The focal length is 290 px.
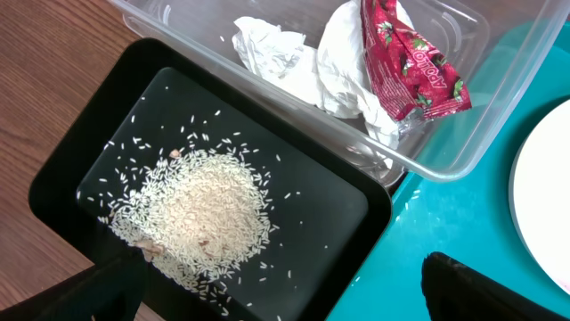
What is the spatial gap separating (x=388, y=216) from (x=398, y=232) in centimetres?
4.4

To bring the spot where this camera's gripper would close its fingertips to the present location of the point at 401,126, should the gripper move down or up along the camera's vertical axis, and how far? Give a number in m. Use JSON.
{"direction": "up", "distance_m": 0.060}

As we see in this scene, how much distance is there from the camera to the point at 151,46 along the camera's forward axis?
0.263 meters

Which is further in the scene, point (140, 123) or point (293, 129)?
point (140, 123)

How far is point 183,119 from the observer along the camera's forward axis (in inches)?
11.25

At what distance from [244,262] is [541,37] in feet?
0.881

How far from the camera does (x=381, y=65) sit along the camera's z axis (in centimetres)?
22.3

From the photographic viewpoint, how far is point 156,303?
0.828 ft

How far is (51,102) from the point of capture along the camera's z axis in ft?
0.996

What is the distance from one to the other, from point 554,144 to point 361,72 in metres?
0.177

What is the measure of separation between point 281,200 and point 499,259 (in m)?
0.198

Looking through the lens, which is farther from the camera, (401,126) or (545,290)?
(545,290)

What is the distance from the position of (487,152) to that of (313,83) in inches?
6.70

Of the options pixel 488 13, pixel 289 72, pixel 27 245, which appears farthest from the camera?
pixel 27 245

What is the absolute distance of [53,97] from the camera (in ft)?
0.997

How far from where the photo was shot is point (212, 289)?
268mm

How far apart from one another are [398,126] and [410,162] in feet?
0.201

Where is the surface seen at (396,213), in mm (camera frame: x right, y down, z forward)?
(100, 47, 260)

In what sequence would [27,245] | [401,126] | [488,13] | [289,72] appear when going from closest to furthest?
[401,126] → [289,72] → [488,13] → [27,245]

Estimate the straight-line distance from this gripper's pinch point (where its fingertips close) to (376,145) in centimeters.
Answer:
10.6

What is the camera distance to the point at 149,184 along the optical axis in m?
0.282

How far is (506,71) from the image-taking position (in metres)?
0.175

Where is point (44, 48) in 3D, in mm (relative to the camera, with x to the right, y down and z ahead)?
(-262, -122, 311)

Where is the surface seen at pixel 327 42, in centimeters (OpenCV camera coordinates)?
(3.4, -9.8, 23.8)

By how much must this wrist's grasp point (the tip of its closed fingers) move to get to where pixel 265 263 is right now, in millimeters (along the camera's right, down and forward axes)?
(-18, 60, 170)

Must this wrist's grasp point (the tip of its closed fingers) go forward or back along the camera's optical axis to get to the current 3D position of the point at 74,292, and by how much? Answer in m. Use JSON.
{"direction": "back", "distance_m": 0.031}
